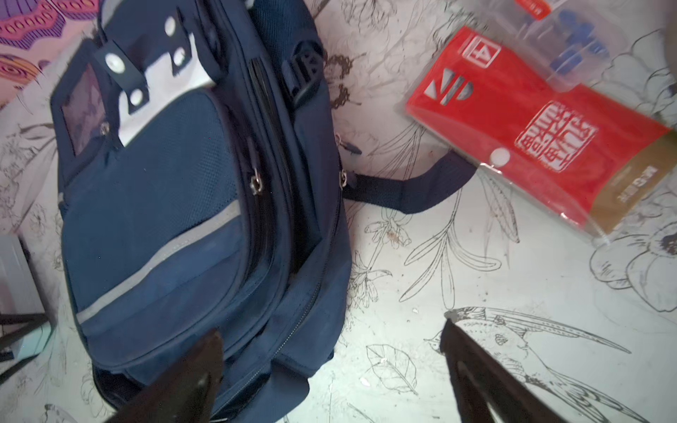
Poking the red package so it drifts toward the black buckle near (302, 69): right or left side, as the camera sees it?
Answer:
right
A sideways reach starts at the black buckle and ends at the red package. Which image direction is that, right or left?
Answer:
right
